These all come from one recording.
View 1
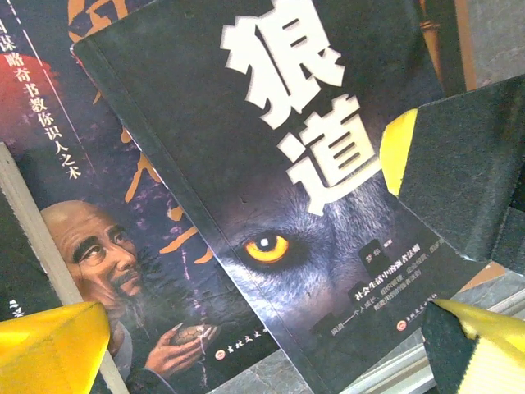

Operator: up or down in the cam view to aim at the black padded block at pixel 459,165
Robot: Up
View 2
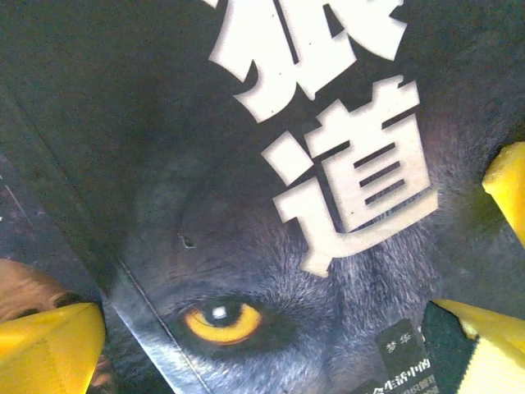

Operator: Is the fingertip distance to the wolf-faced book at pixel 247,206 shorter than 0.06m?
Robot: Yes
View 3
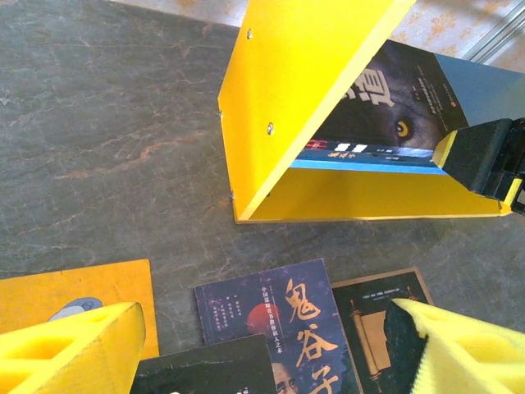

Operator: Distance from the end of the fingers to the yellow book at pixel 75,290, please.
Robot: Around 0.265m
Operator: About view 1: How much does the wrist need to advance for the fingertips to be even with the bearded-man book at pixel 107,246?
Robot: Around 0.046m
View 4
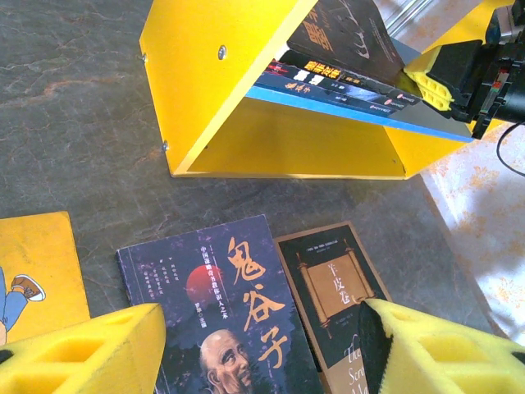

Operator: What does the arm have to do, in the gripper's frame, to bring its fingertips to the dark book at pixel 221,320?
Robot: 0.036m left; 0.150m down; 0.139m forward
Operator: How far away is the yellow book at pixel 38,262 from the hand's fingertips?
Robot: Around 0.208m
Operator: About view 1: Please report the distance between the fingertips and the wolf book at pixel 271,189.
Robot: Around 0.069m
